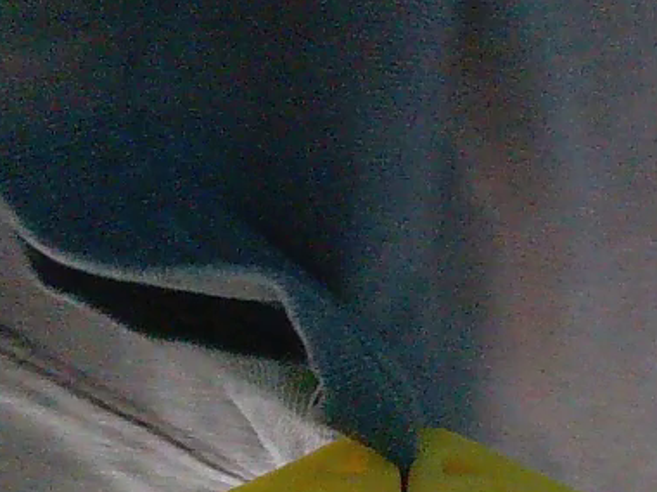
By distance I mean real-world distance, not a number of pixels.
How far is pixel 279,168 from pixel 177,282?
1.0 inches

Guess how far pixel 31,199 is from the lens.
4.4 inches

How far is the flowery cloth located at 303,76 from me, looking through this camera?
Not in this picture

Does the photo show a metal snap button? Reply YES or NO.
NO

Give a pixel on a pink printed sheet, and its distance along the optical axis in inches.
No pink printed sheet in this image

